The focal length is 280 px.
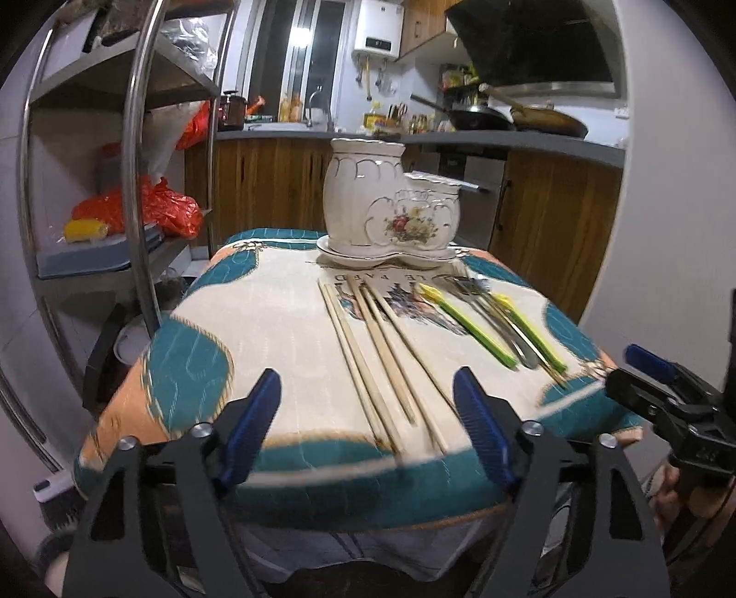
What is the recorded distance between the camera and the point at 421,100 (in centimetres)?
104.4

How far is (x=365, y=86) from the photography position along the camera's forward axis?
69.19 inches

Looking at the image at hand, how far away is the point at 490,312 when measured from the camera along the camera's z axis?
0.28 meters

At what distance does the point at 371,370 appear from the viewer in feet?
0.61

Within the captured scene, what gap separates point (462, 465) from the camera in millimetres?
132

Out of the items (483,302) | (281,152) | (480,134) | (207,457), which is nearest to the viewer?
(207,457)

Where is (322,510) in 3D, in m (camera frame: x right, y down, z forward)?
(-0.022, 0.107, 0.116)

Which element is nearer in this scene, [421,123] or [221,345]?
[221,345]

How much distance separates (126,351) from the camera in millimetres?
524

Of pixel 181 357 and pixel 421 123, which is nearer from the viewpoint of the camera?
pixel 181 357

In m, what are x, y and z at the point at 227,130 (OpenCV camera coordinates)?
(-0.837, -1.042, 1.348)

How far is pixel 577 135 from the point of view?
66.3 centimetres

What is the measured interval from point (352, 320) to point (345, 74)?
90.75 inches

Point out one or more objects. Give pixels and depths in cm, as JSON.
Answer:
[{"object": "kitchen counter", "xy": [460, 137], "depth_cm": 81.7}, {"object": "chopsticks", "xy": [382, 349], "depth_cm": 20.7}, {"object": "matching dish", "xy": [382, 257], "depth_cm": 32.6}]

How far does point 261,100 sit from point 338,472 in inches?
95.58

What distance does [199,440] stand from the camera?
0.06 metres

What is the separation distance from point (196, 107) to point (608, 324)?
1.26 meters

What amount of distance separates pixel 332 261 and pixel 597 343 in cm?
45.6
